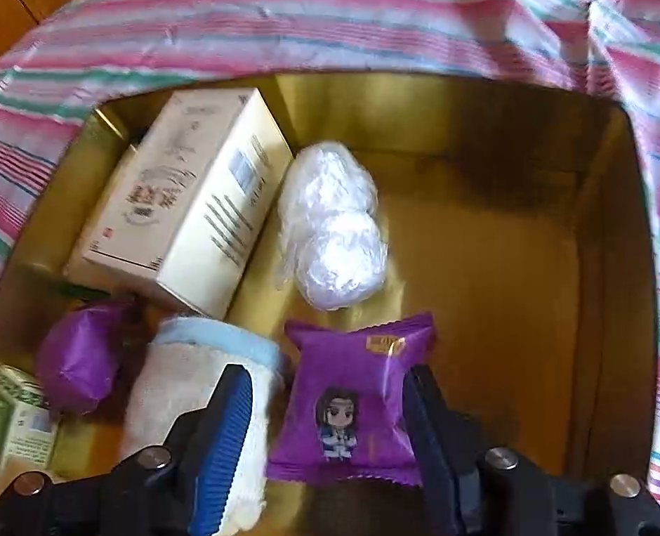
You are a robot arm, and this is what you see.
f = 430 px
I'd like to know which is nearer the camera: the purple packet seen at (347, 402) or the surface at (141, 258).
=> The purple packet seen at (347, 402).
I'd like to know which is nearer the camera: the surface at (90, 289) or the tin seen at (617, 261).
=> The tin seen at (617, 261).
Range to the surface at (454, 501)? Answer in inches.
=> 2.7 in.
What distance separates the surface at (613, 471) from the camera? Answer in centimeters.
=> 10.2 cm.
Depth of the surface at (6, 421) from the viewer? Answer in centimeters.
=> 16.1 cm.
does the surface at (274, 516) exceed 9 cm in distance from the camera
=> Yep.
